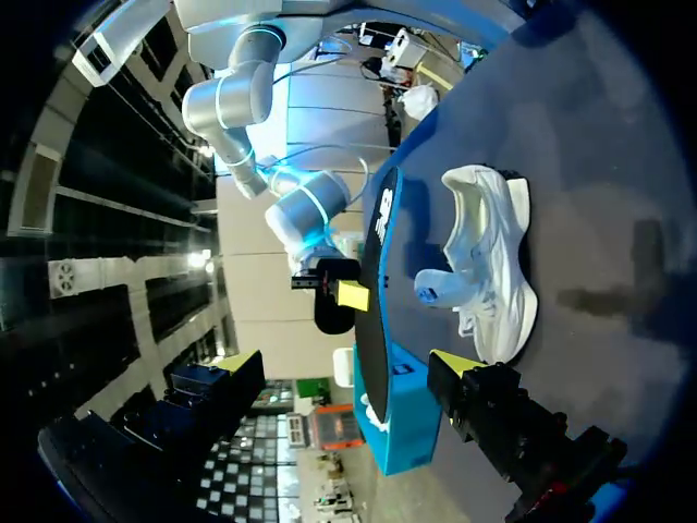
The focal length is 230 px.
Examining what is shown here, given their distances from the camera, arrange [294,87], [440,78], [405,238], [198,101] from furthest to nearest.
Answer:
1. [294,87]
2. [440,78]
3. [405,238]
4. [198,101]

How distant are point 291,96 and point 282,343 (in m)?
2.798

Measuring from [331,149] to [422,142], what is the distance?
1859 millimetres

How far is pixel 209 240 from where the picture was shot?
5.957 meters

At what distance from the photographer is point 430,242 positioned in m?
0.525

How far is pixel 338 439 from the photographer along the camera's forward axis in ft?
9.120

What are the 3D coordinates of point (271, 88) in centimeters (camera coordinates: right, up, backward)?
(-14.8, 35.1, -33.6)

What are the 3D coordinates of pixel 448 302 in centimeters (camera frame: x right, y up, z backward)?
(11.3, -3.9, -23.8)

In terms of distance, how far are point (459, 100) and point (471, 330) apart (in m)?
0.441

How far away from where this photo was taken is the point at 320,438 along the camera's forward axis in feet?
9.056

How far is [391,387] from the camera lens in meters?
0.176

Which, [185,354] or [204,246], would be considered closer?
[185,354]

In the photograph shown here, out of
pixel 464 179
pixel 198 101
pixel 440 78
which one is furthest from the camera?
pixel 440 78

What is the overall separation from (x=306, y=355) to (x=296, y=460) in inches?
216.70

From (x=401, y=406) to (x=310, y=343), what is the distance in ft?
7.303

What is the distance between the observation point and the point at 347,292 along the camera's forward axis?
0.235 meters

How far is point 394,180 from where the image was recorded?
7.67 inches

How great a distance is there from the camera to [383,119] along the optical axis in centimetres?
228.5

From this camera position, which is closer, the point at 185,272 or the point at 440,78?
the point at 440,78

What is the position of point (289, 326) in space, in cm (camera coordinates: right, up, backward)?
(-63.4, -65.4, -243.1)

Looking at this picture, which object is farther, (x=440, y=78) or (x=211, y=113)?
(x=440, y=78)

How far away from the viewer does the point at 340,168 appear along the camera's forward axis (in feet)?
7.130

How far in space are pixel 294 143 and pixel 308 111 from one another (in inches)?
18.61
